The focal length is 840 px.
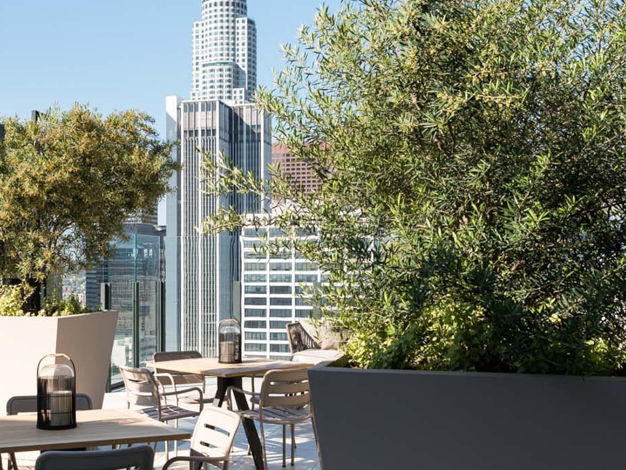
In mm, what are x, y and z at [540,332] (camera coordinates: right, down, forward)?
(728, 317, 2873)

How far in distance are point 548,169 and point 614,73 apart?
453mm

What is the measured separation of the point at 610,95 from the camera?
3.02 m

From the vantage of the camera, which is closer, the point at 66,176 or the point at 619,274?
the point at 619,274

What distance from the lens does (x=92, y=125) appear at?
8.51 m

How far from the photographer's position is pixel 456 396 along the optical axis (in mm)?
2971

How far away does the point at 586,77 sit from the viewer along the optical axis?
3.15 meters

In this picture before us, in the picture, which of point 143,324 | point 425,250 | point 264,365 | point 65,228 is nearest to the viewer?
point 425,250

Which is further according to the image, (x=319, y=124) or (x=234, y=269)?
(x=234, y=269)

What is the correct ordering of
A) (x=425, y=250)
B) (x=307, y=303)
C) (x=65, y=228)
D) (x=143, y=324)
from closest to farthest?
(x=425, y=250), (x=307, y=303), (x=65, y=228), (x=143, y=324)

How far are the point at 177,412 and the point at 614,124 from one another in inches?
182

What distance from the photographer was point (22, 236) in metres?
8.25

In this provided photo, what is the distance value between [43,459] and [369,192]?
1.66 m

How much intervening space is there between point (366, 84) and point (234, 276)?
9.14 m

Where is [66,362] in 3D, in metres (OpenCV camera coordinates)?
(-1.30, 0.68, 4.31)

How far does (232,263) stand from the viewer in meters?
12.2

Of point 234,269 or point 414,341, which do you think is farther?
point 234,269

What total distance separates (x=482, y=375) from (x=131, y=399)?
4.65 m

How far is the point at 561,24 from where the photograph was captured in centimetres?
343

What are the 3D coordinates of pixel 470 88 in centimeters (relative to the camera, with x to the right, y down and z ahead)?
(53, -50, 295)

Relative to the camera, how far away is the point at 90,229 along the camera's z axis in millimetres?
8636

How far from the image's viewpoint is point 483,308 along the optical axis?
288 cm

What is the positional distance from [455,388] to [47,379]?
219cm
